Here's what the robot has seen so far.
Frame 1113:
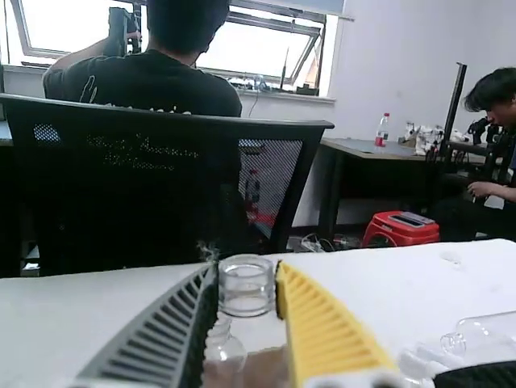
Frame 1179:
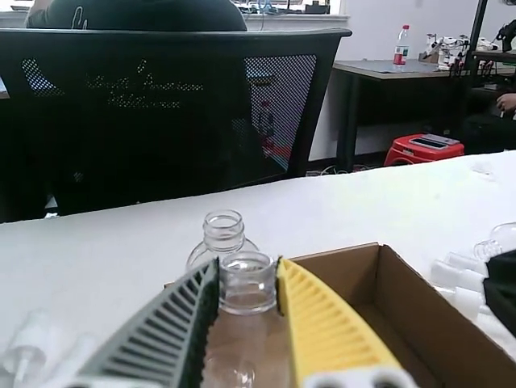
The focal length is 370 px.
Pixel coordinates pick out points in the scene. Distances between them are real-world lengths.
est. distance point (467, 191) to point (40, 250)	1.5 feet
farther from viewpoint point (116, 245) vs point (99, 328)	Point (116, 245)
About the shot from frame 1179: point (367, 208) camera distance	1.2 feet
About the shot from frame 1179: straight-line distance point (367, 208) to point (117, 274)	0.8 feet
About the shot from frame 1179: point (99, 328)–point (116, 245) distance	0.3 feet
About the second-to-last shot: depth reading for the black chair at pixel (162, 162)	1.7 feet
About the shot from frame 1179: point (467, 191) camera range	1.4 feet
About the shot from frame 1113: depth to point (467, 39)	7.8 feet
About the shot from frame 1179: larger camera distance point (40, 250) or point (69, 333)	Point (40, 250)
